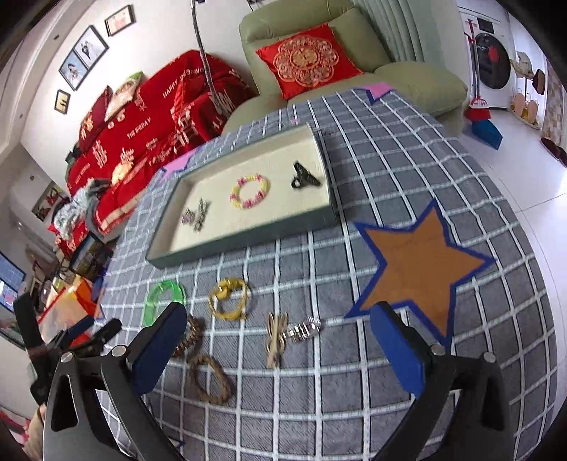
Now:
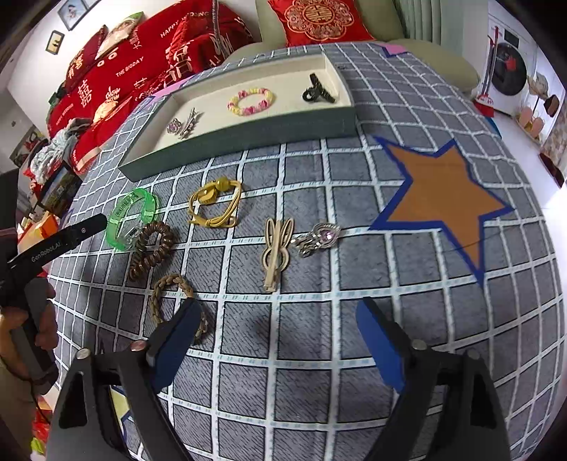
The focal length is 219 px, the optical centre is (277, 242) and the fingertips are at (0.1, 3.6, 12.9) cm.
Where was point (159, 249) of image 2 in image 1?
[191, 336]
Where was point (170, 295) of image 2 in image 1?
[203, 369]
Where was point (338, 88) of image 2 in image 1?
[321, 170]
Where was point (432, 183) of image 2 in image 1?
[406, 262]
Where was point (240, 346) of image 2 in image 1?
[254, 404]
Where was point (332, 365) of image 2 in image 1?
[316, 417]
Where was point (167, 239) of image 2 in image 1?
[196, 328]
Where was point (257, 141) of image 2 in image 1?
[257, 241]
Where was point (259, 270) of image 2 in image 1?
[264, 353]
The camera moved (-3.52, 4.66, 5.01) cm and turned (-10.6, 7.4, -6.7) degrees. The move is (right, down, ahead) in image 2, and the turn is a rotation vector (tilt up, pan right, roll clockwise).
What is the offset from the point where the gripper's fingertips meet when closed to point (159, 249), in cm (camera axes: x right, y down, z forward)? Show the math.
Same point in image 1: (191, 336)
Lens distortion: too large to triangulate
Depth by eye ~ 16.9 cm
Right of the camera ~ -10.2 cm
Down from the camera ~ 0.6 cm
Offset = (right, down, depth) - fingertips = (-10.2, 0.6, 16.9) - (0.1, 3.6, 12.9) = (-10.3, -3.0, 4.0) cm
Would the fingertips close on that exact spot? no
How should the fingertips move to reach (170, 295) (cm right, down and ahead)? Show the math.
Same point in image 1: (203, 369)
Lens distortion: too large to triangulate
Depth by eye ~ 15.8 cm
Right of the camera ~ -8.6 cm
Down from the camera ~ 4.3 cm
Offset = (right, down, depth) - fingertips = (-8.6, 4.3, 15.8) - (0.1, 3.6, 12.9) = (-8.7, 0.7, 2.9) cm
Would the fingertips close on that exact spot? no
